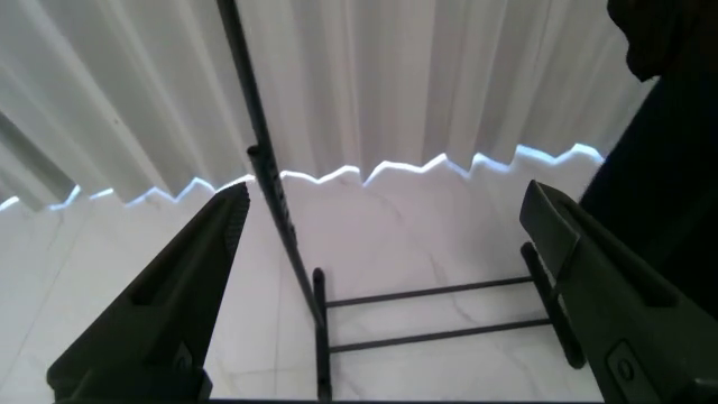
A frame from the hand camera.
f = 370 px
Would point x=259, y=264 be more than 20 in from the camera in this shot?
yes

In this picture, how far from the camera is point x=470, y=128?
around 1290 mm

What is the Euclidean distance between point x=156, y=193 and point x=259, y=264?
around 540 mm

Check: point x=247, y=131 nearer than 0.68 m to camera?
no

